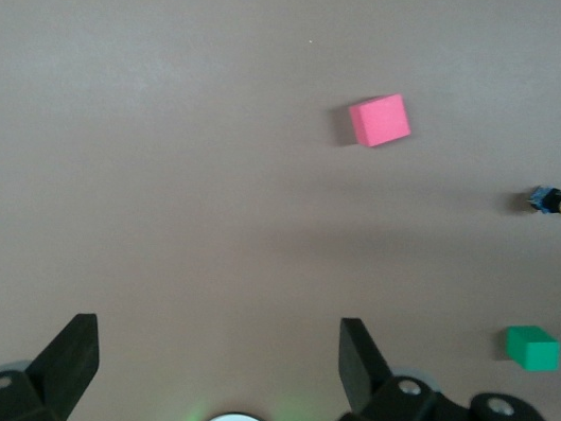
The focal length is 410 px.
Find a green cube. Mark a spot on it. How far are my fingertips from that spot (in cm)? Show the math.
Where the fingertips would meet: at (219, 341), depth ≈ 16.4 cm
Green cube: at (532, 348), depth ≈ 64.5 cm
Ahead = object depth − fingertip depth = 64.5 − 16.4 = 48.1 cm
Right of the fingertips ≈ 46.6 cm
Down from the fingertips ≈ 19.5 cm
Total distance = √(ahead² + right² + down²) = √(48.1² + 46.6² + 19.5²) = 69.8 cm
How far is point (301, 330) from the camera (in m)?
0.691
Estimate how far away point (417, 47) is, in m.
0.612
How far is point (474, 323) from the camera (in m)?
0.687
